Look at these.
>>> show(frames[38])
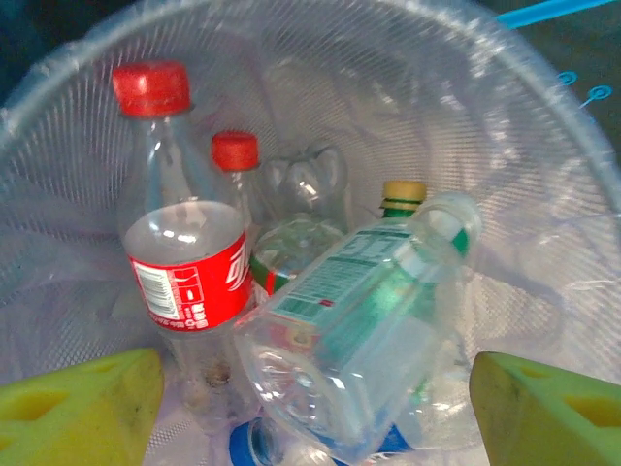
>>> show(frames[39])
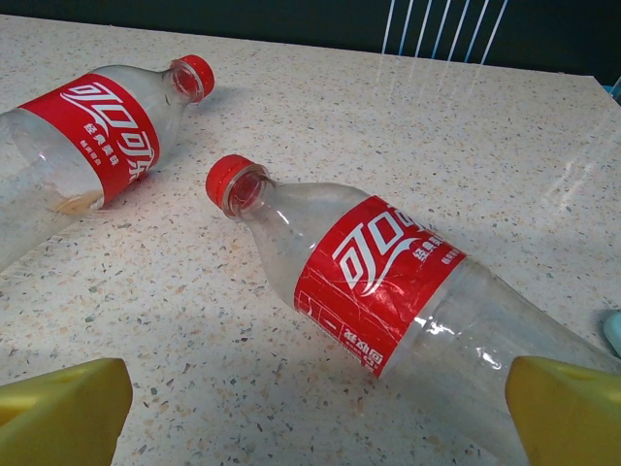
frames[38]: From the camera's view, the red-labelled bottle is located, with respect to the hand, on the left.
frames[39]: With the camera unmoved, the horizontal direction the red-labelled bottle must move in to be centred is left.
